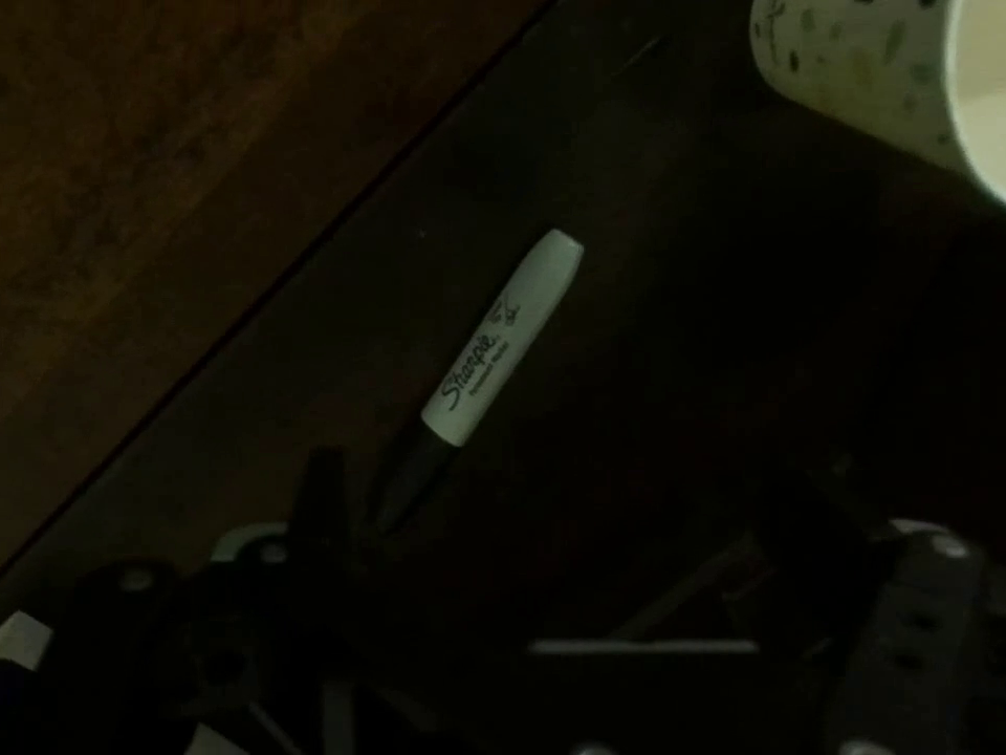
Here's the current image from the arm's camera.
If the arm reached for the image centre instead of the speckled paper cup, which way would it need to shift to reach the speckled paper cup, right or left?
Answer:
right
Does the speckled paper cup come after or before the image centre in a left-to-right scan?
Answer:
after
